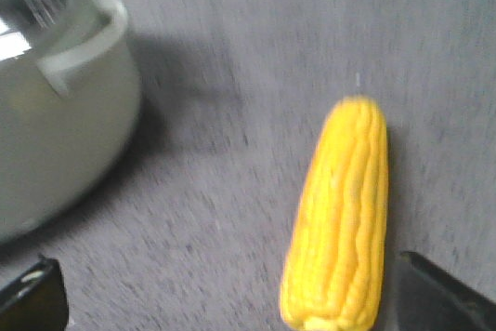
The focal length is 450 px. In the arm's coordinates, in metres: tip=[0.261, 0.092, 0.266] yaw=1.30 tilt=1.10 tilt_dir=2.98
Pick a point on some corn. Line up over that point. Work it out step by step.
Corn: at (331, 284)
Spot straight below the gripper: below the image
Offset right in the image ≈ 0.029 m
Offset up in the image ≈ 0.046 m
Image right, in the arm's axes = (cos(yaw), sin(yaw)) = (cos(1.30), sin(1.30)) = (0.267, 0.964)
Image up, in the arm's axes = (-sin(yaw), cos(yaw)) = (-0.964, 0.267)
Move = offset right × image right + offset up × image up = 0.029 × (0.267, 0.964) + 0.046 × (-0.964, 0.267) = (-0.037, 0.040) m
Target = tip + move = (0.261, 0.092) + (-0.037, 0.040) = (0.224, 0.132) m
Distance to move = √((-0.037)² + 0.040²) = 0.054 m
Lined up before moving (within 0.02 m)? 0.054 ≥ 0.02, so no
